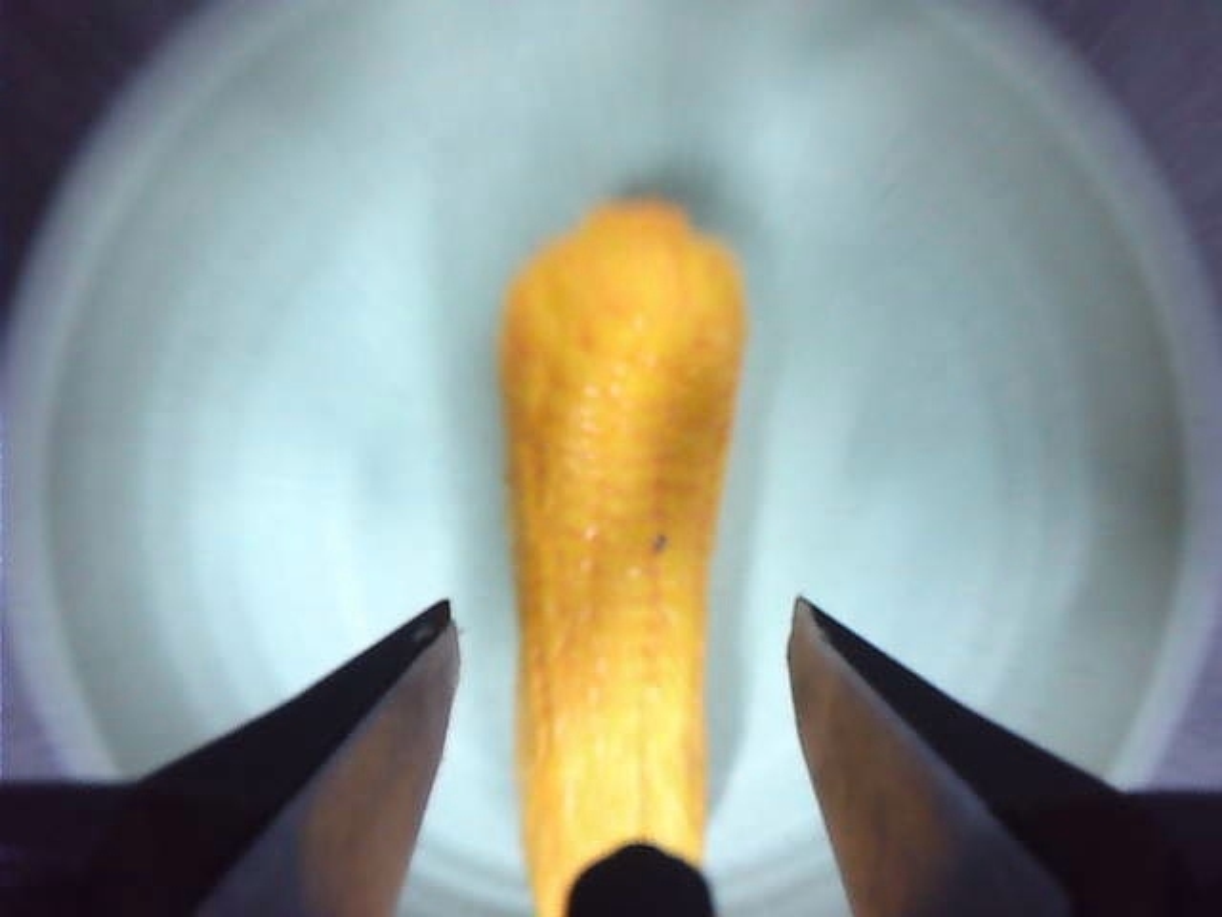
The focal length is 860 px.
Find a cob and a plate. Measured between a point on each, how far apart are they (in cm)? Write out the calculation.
Cob: at (621, 574), depth ≈ 13.8 cm
Plate: at (228, 423), depth ≈ 16.1 cm
Difference in the image plane ≈ 7.8 cm
Depth difference = 16.1 − 13.8 = 2.3 cm
Distance = √(difference in the image plane² + depth difference²) = √(7.8² + 2.3²) = 8.1 cm
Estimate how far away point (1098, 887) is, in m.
0.063
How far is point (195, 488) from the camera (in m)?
0.162
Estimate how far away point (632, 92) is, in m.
0.149
